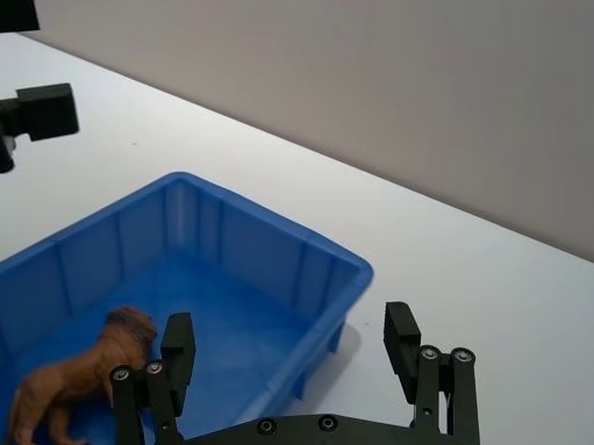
Report the depth value at the point at (345, 426).
[a] 7.8 inches [b] 13.6 inches [c] 23.8 inches [d] 4.5 inches
d
I want to know how far the point at (344, 361) is from the point at (317, 181).
[a] 4.9 inches [b] 9.2 inches
b
which of the point at (43, 250) and the point at (317, 181) does the camera see from farther away
[a] the point at (317, 181) [b] the point at (43, 250)
a
Please tell me whether the point at (442, 13) or the point at (344, 361) is farther from the camera.
[a] the point at (344, 361) [b] the point at (442, 13)
b
